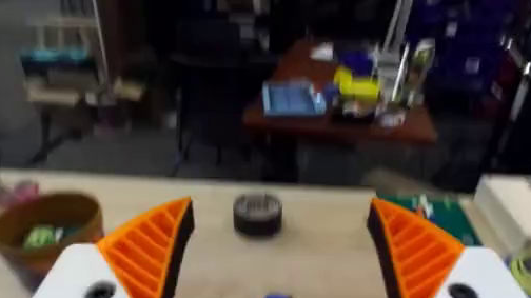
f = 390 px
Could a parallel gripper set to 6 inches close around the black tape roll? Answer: yes
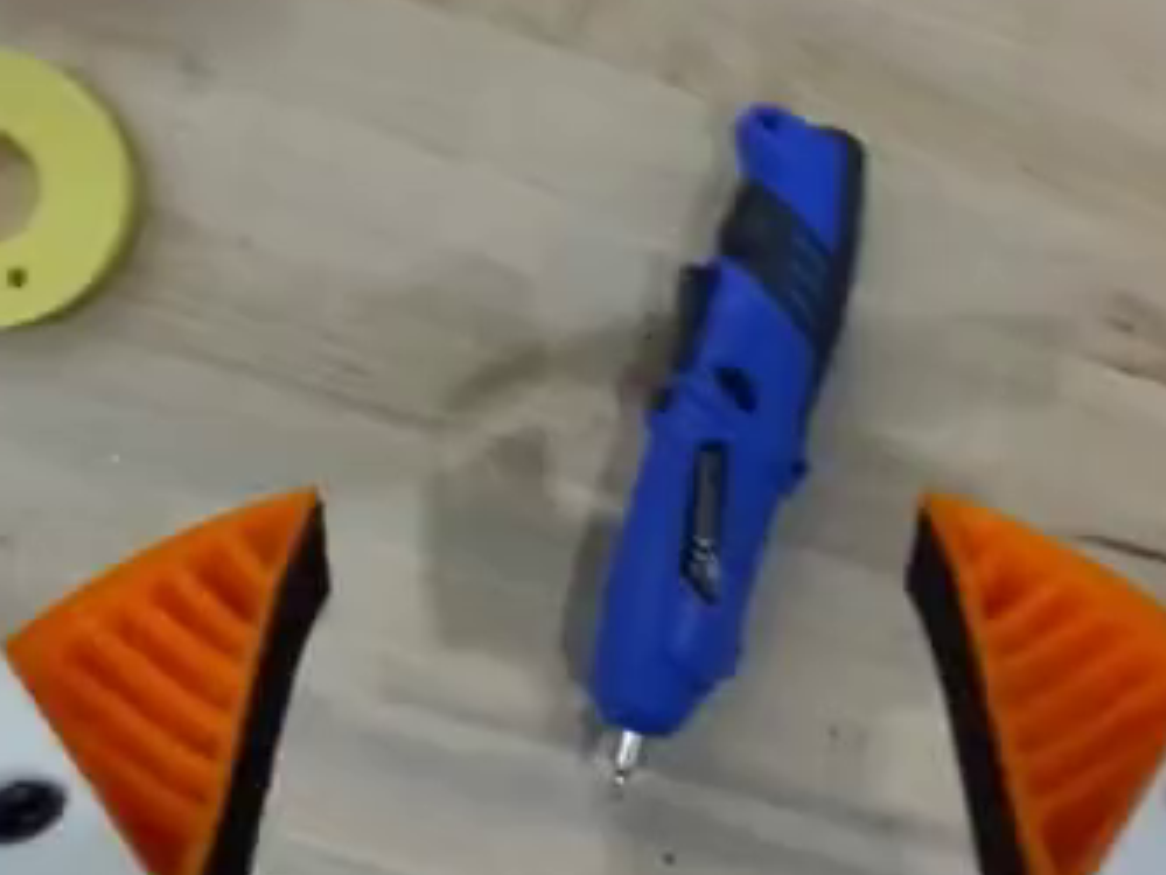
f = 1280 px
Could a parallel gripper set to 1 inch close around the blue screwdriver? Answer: no
